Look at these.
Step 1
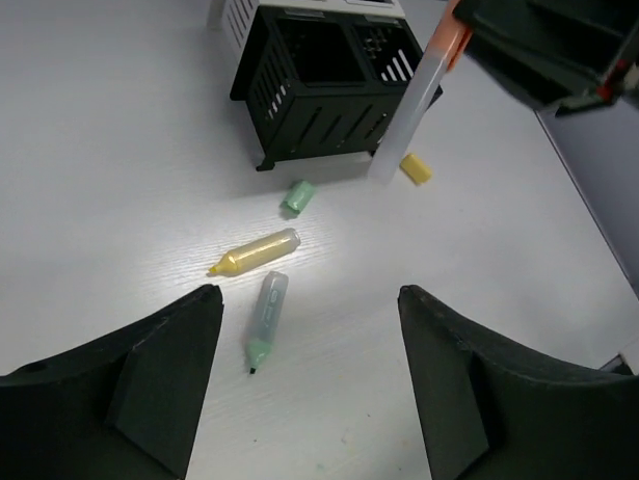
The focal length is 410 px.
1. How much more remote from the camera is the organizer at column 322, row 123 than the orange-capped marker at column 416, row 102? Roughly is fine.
7 inches
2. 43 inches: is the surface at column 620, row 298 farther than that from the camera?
no
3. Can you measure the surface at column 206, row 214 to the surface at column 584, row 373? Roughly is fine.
15 inches
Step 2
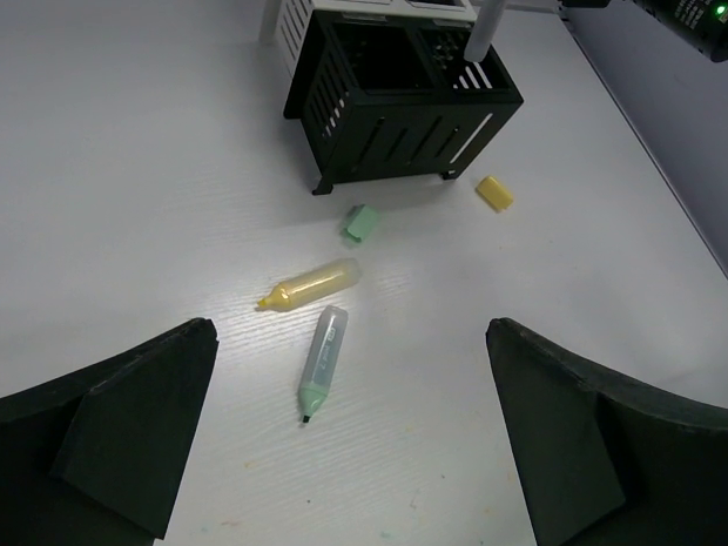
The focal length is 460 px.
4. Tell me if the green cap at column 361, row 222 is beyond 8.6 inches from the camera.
yes
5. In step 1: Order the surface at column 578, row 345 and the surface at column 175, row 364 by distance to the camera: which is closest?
the surface at column 175, row 364
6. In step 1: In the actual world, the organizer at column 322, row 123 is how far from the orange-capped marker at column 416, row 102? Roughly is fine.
8 inches
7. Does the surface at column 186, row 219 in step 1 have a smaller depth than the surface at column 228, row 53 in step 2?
yes
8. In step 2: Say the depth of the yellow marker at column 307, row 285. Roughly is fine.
16 inches
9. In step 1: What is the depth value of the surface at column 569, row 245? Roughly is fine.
26 inches
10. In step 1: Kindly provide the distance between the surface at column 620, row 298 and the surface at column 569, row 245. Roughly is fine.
5 inches
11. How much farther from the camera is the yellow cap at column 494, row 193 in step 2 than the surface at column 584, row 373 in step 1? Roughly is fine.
19 inches
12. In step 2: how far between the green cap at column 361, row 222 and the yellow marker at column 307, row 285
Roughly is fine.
4 inches
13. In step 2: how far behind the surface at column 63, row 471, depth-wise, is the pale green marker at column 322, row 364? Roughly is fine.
12 inches
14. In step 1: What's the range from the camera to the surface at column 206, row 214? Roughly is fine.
16 inches
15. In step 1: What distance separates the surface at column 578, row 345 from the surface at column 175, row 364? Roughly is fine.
25 inches
